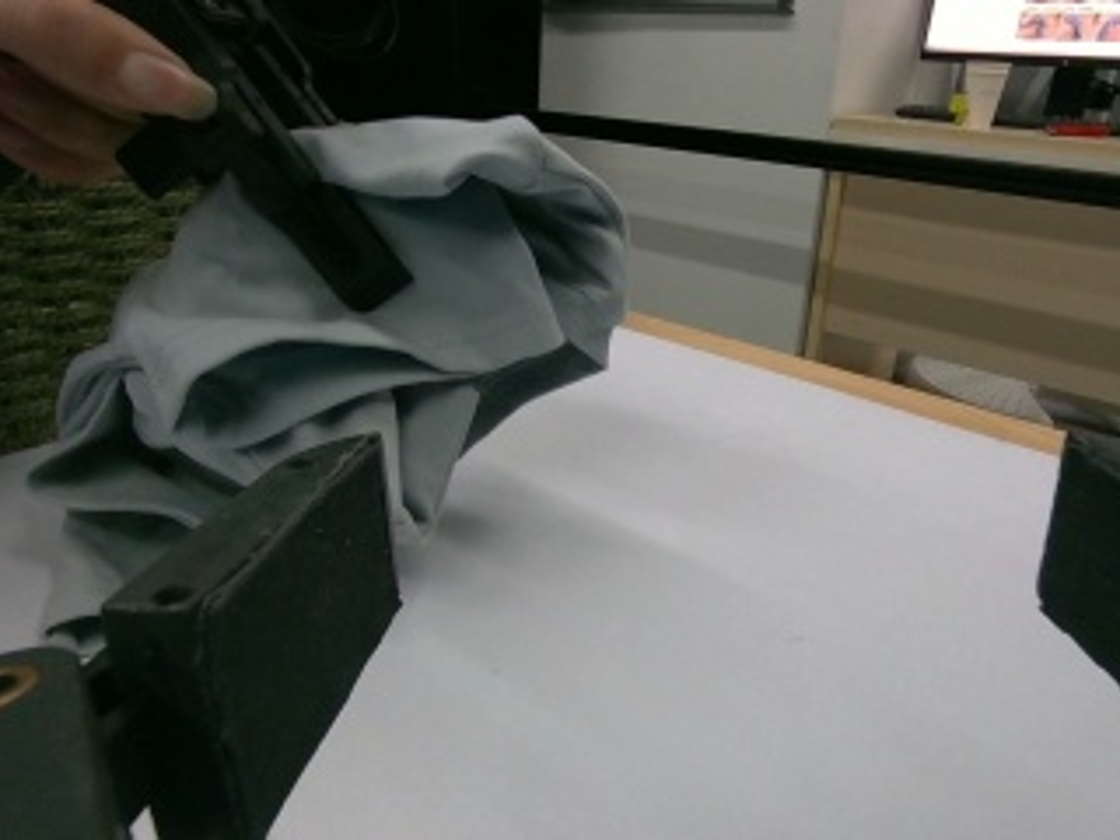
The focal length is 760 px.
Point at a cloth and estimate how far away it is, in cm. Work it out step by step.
Position in the image: (239, 376)
Opposite edges: (57, 408), (623, 275)
Size in pixels = √((623 − 57)² + (408 − 275)²) = 581 px
Physical size ≈ 19.0 cm
Depth = focal length × physical size ÷ size in pixels = 760 × 19.0 ÷ 581 = 24.9 cm
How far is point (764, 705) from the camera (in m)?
0.219
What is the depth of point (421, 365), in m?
0.233
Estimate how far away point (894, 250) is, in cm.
130.3
